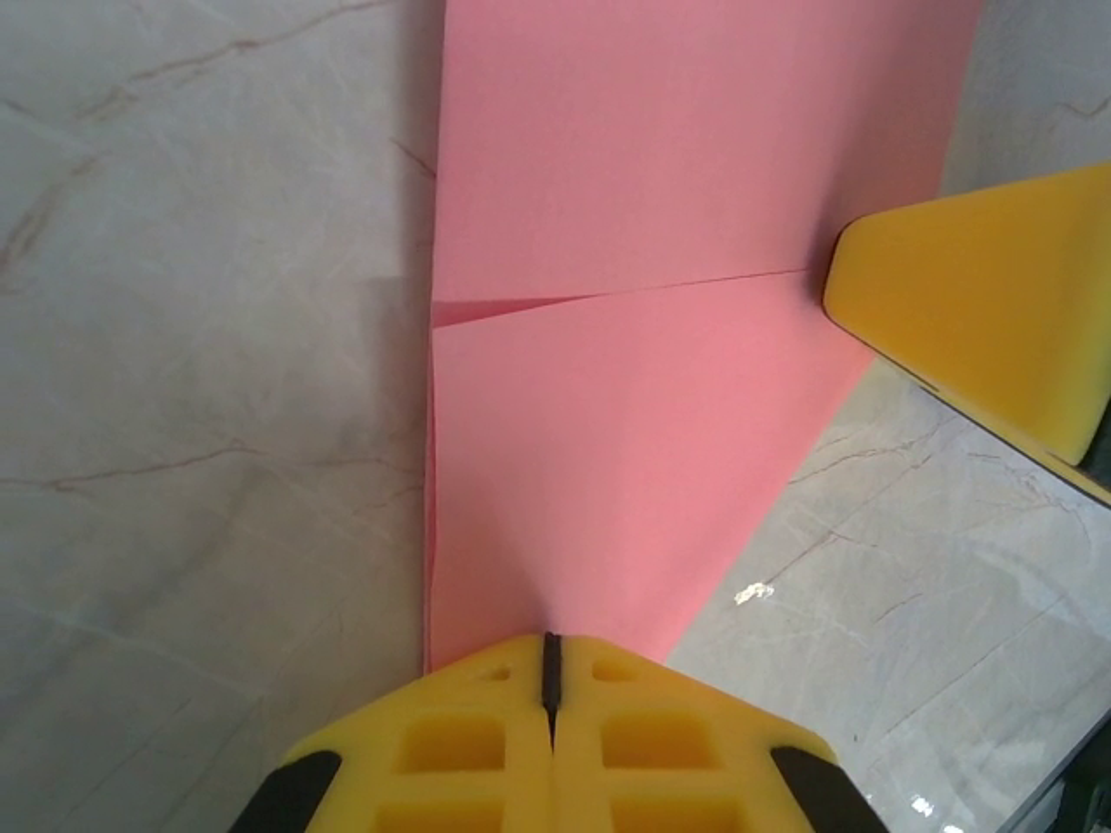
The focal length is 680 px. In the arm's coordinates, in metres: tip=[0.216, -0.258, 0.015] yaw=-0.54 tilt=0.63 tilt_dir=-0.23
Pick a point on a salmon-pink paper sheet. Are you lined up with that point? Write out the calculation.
Salmon-pink paper sheet: pixel (657, 163)
Going straight down, the gripper lands at: (541, 667)
Error right in the image ≈ 0.016 m
Error up in the image ≈ 0.067 m
Image right, in the arm's axes = (cos(yaw), sin(yaw)) = (cos(-0.54), sin(-0.54)) = (0.858, -0.514)
Image up, in the arm's axes = (-sin(yaw), cos(yaw)) = (0.514, 0.858)
Move = error right · image right + error up · image up = 0.016 · (0.858, -0.514) + 0.067 · (0.514, 0.858) = (0.048, 0.049) m
Goal = tip + move = (0.216, -0.258) + (0.048, 0.049) = (0.264, -0.209) m
Length of the move = √(0.048² + 0.049²) = 0.069 m
Lined up (within 0.02 m)? 0.069 ≥ 0.02, so no
